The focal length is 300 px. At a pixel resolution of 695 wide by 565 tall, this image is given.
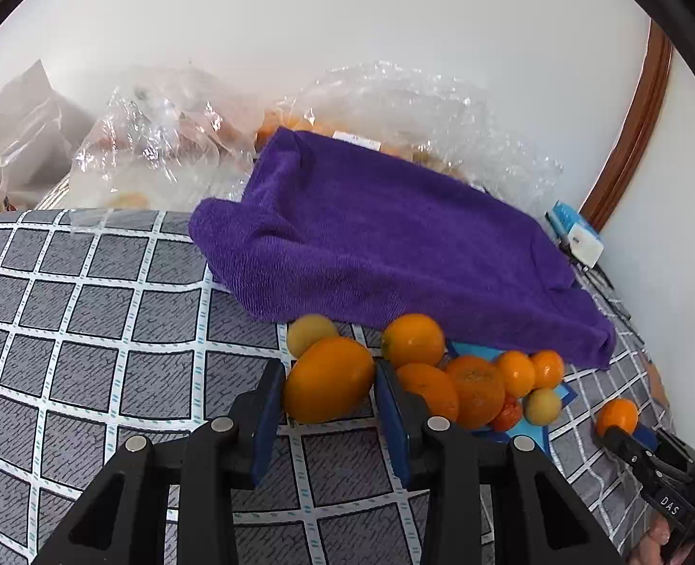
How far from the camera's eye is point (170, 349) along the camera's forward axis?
0.392 feet

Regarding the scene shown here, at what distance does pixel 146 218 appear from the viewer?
0.163 meters

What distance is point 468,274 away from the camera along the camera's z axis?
9.39 inches

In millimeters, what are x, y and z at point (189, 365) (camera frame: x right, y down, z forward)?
(-72, 38, 116)

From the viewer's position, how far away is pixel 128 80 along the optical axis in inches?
7.42

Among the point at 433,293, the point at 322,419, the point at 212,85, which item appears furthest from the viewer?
the point at 212,85

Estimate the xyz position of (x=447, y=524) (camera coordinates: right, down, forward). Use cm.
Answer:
(2.1, 4.8, 4.2)

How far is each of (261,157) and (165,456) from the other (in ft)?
0.681

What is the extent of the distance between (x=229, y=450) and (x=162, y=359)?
2.93 inches

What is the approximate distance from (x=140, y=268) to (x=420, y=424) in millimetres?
164

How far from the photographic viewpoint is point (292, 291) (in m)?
0.141

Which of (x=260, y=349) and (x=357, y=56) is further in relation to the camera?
(x=357, y=56)

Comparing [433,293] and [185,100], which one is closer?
[433,293]

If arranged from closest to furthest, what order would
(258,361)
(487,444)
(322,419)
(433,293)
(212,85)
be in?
(487,444) < (322,419) < (258,361) < (433,293) < (212,85)

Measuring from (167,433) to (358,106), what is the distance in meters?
0.386

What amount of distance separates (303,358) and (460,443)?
68 mm

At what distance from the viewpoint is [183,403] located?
0.341 ft

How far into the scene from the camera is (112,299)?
123 mm

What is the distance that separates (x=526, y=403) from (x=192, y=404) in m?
0.194

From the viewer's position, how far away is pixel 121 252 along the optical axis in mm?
141

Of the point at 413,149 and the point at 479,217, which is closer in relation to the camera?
the point at 479,217

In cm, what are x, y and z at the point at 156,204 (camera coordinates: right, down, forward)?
(-14.4, -6.1, 18.3)

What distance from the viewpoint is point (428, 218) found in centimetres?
28.9
